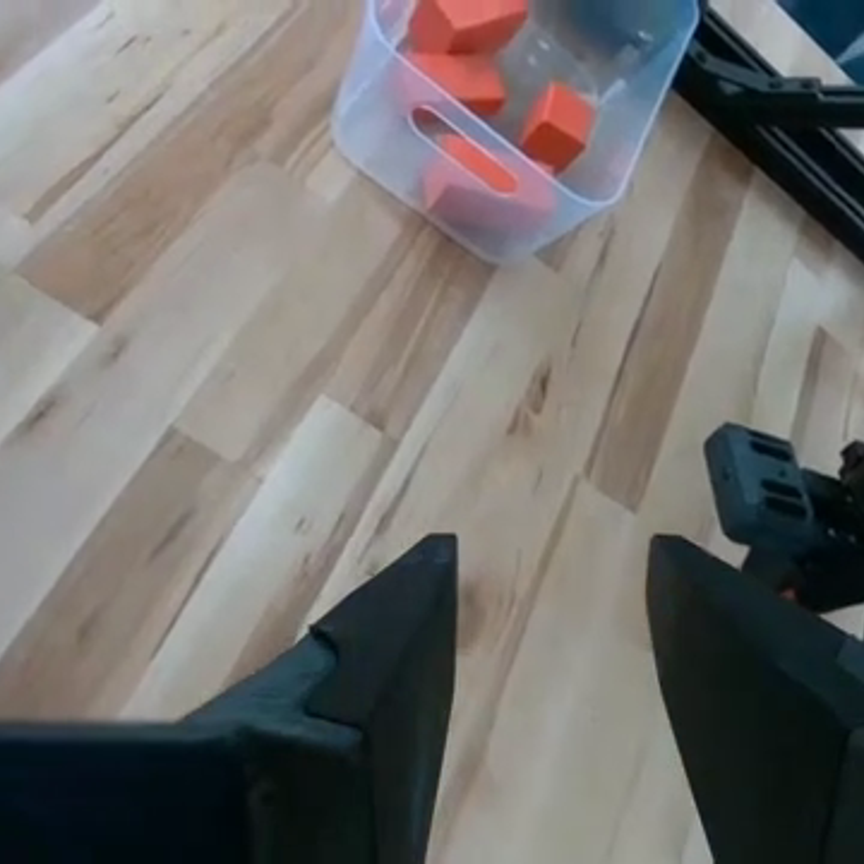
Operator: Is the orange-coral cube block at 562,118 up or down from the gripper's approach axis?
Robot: up
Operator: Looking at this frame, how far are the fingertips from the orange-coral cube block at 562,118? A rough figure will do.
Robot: 383 millimetres
